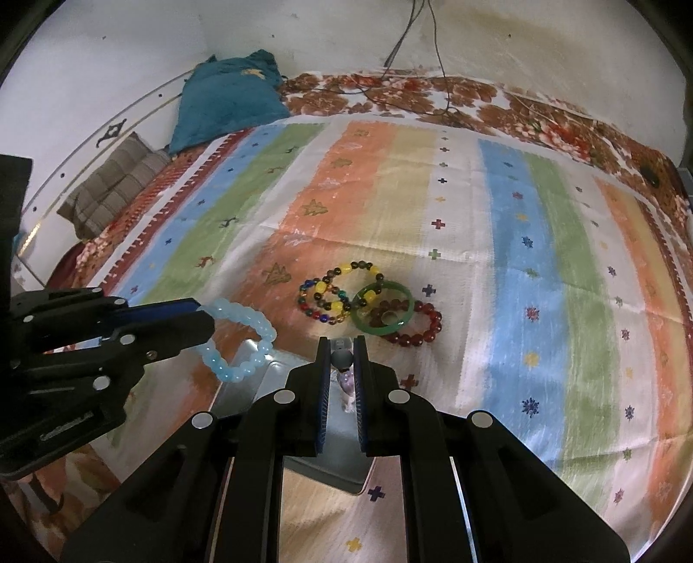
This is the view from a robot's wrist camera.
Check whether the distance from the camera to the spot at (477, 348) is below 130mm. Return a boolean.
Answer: false
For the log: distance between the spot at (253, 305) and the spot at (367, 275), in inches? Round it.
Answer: 6in
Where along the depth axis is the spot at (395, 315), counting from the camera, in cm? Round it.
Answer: 29cm
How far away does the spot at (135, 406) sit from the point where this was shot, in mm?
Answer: 239mm
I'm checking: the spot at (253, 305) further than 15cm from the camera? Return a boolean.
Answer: true
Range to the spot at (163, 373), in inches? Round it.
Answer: 10in
